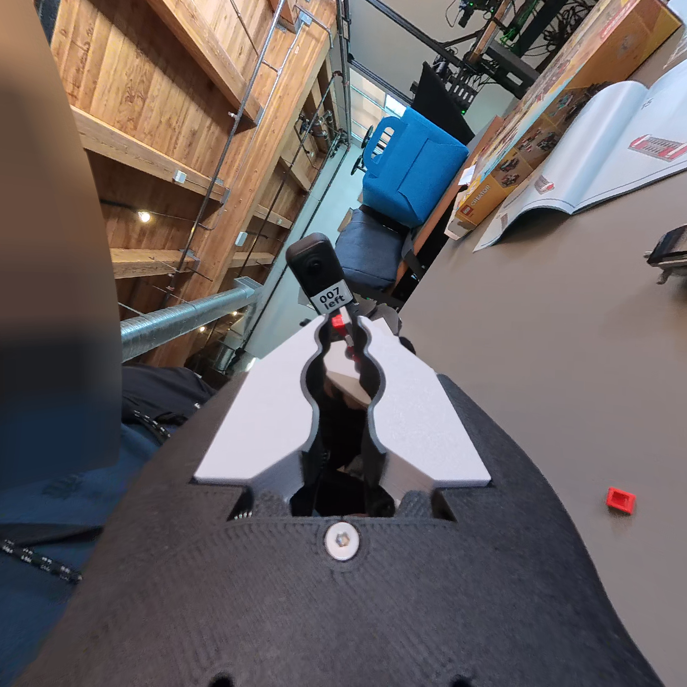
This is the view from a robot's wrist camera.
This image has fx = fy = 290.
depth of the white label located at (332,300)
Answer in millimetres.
307
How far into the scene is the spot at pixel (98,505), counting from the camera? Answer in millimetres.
235
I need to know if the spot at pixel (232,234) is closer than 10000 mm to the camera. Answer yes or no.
Yes.
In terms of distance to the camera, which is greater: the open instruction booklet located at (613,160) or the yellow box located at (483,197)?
yellow box
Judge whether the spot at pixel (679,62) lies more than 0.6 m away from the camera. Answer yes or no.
No.
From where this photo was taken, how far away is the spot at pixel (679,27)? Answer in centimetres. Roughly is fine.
27
